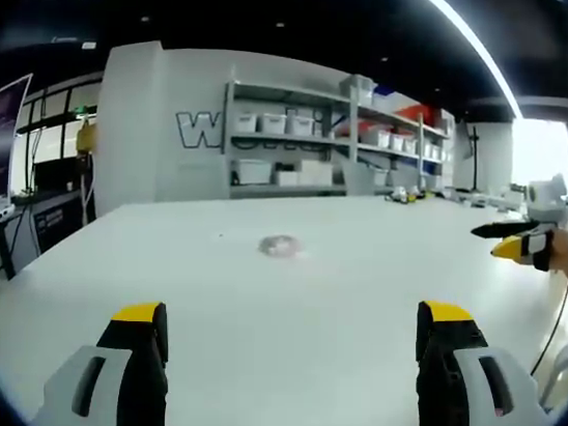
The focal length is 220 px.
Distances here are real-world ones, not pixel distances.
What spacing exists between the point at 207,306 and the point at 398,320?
0.247 meters

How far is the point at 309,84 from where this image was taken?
290.2cm

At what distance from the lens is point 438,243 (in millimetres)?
500

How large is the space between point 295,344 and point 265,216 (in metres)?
0.618

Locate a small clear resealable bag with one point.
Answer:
[280,246]

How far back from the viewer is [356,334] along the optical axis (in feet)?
0.694

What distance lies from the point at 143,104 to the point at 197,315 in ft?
9.029

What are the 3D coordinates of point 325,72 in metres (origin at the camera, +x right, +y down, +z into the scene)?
(0.662, -2.280, 2.984)

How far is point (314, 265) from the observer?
1.299ft

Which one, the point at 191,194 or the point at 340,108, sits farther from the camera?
the point at 340,108

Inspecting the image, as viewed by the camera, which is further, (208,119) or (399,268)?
(208,119)

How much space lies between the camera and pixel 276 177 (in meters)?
2.638

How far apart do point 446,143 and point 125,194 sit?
6.025 meters

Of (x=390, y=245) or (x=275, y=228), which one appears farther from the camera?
(x=275, y=228)

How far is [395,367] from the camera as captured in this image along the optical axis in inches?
6.04

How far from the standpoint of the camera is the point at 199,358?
0.559 ft

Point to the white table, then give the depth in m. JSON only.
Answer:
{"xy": [297, 313], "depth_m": 0.257}

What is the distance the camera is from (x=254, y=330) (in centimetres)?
22.2

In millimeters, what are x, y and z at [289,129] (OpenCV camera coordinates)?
(62, -982, 2447)
